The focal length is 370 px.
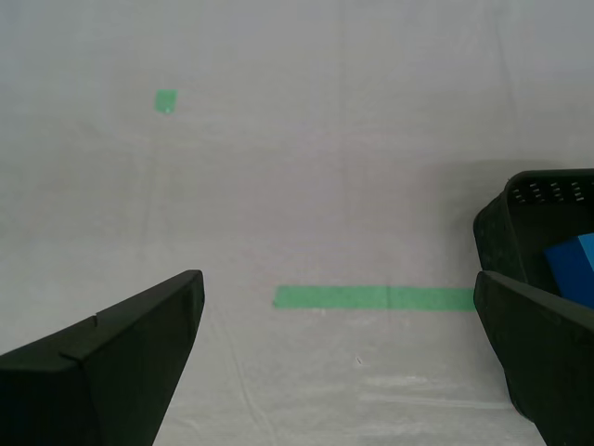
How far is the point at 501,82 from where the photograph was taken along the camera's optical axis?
375mm

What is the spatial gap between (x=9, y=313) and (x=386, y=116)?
0.363 m

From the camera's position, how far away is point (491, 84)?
1.225 ft

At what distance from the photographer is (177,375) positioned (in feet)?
0.294

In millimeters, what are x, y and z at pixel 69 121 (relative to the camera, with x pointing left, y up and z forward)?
(222, 100, 338)

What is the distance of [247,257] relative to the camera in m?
0.303

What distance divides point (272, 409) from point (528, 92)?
0.389 metres

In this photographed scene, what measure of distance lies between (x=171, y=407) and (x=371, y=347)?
156 mm

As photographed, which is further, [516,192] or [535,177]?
[516,192]

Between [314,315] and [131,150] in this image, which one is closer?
[314,315]

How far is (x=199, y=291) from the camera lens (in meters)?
0.102

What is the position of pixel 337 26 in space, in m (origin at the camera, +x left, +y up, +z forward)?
(-0.035, 0.215, 0.387)

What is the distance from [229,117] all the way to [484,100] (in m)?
0.256

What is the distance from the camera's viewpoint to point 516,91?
37.2 centimetres

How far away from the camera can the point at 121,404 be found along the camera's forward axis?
0.221 ft

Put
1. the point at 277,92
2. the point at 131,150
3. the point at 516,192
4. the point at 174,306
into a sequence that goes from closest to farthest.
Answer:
1. the point at 174,306
2. the point at 516,192
3. the point at 131,150
4. the point at 277,92

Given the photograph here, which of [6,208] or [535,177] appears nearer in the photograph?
[535,177]

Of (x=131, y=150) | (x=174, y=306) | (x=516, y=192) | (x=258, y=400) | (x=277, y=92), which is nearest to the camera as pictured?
(x=174, y=306)

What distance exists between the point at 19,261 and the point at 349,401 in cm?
28.7

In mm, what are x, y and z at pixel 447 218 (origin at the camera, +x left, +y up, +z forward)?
(-128, 8, 324)

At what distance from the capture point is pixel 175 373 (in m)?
0.088

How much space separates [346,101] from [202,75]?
0.145 metres

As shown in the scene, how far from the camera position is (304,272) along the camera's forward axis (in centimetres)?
30.1
